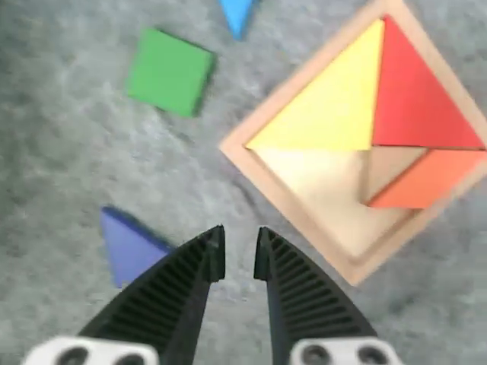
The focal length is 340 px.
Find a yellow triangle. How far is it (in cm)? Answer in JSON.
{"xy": [335, 106], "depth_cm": 18.4}
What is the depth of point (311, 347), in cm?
7.4
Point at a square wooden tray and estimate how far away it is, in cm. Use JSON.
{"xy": [281, 192], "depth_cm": 19.5}
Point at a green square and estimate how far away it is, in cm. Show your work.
Position in the image: (168, 72)
Edges: (133, 59), (206, 86)
Apparent size = √((206 − 133)² + (86 − 59)²) = 78 px
Real size ≈ 3.9 cm
Depth = focal length × real size ÷ apparent size = 340 × 3.9 ÷ 78 = 17.0 cm
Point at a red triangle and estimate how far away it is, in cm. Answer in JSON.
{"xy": [414, 98], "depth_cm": 18.5}
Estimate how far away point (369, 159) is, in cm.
19.6
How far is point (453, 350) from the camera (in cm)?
23.4
